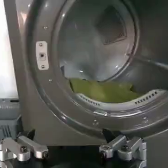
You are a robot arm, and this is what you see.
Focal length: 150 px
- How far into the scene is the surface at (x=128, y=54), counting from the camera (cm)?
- 6.7 centimetres
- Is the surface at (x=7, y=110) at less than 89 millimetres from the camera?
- yep
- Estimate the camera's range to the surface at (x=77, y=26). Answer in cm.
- 6.1 centimetres
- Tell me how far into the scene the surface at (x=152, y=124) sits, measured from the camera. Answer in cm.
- 3.4 centimetres
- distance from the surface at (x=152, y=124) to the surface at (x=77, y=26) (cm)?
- 4.5 centimetres
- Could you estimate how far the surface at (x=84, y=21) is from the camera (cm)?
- 6.2 centimetres
